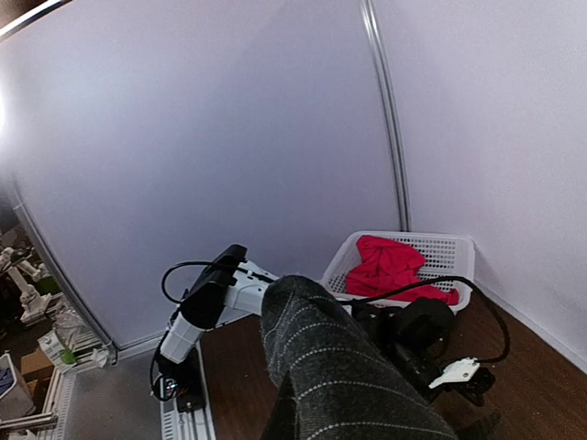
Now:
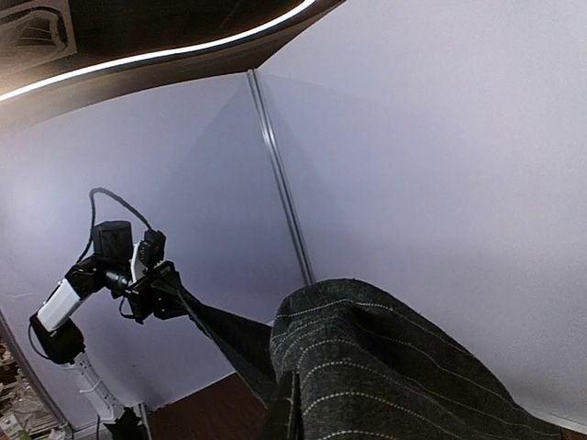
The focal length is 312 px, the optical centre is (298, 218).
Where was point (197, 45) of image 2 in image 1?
out of view
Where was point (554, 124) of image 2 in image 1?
out of view
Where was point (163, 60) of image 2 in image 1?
out of view
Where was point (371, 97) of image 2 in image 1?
out of view
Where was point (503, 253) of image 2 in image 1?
out of view
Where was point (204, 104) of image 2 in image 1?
out of view
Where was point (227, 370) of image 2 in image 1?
hidden
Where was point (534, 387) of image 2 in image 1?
out of view
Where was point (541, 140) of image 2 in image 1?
out of view
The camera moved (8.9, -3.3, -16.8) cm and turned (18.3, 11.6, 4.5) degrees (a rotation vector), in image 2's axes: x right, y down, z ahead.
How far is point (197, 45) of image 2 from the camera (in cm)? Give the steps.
In image 1: out of view, so can't triangulate
Depth by eye ≈ 268.4 cm
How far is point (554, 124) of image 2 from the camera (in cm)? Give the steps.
In image 1: out of view, so can't triangulate
Depth by eye ≈ 34.2 cm
